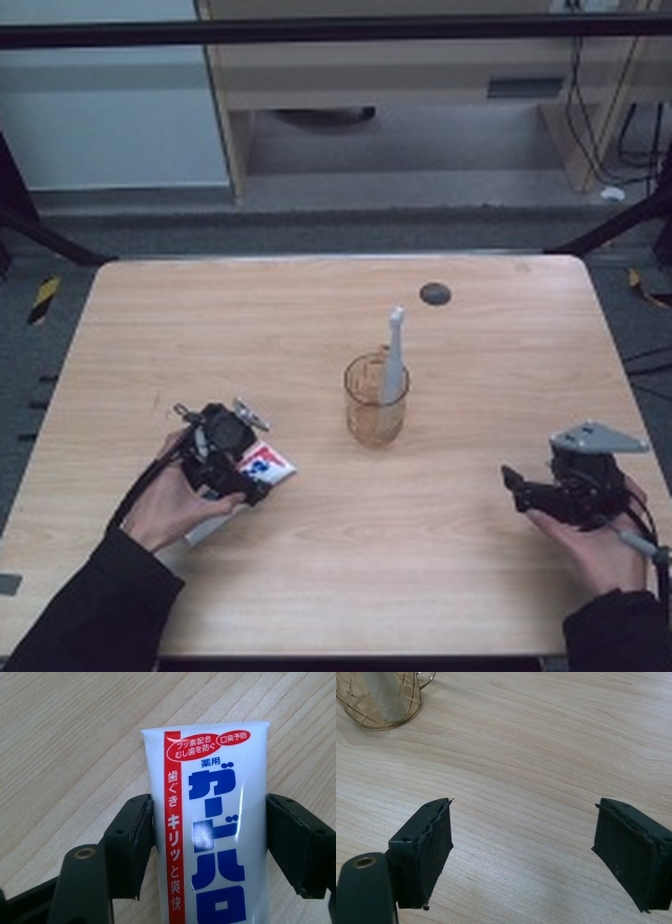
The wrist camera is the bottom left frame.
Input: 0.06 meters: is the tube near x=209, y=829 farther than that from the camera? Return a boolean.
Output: true
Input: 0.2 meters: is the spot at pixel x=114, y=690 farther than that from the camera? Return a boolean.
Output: false
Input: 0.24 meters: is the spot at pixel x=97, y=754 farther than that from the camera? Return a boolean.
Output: false
